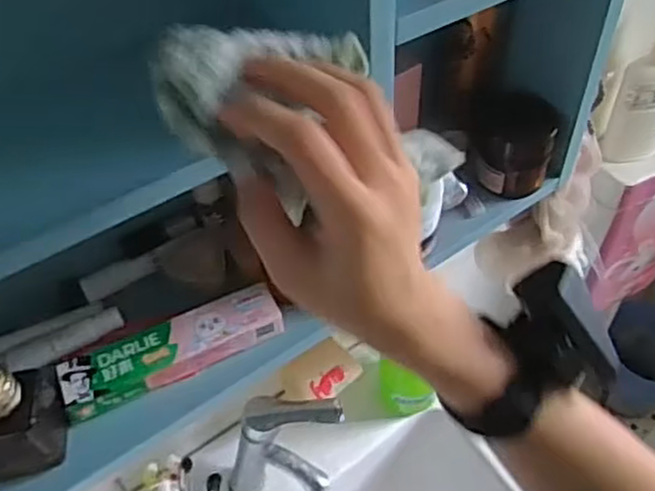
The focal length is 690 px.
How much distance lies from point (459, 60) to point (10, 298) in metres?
0.41

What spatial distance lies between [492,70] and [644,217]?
551mm

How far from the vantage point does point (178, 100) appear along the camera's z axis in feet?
0.96

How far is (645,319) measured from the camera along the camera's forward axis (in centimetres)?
156.5

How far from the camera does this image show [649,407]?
1.62 m

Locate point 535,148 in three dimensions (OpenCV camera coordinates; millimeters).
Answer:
(187, -87, 593)

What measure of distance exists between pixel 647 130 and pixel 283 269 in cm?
77.4

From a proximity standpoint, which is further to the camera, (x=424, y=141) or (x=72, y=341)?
(x=72, y=341)

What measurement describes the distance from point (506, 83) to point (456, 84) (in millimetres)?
47

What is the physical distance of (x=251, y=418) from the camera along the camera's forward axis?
80.4 cm

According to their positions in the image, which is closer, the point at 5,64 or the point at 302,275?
the point at 302,275

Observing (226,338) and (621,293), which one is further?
(621,293)

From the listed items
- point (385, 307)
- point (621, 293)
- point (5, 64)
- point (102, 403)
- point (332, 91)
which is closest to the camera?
point (332, 91)

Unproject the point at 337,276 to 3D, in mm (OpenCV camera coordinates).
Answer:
(6, 12, 302)

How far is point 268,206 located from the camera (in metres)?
0.31

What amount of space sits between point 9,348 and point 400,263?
34.5cm

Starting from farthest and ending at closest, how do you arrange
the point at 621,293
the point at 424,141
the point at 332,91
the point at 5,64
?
1. the point at 621,293
2. the point at 5,64
3. the point at 424,141
4. the point at 332,91

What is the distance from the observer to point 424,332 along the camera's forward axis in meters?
0.33

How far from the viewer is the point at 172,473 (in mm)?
781

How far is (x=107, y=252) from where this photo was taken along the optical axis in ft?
1.91

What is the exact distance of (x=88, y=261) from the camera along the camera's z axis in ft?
1.89

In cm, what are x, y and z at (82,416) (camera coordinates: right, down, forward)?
(-15.8, 10.9, 51.3)

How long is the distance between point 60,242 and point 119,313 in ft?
0.61
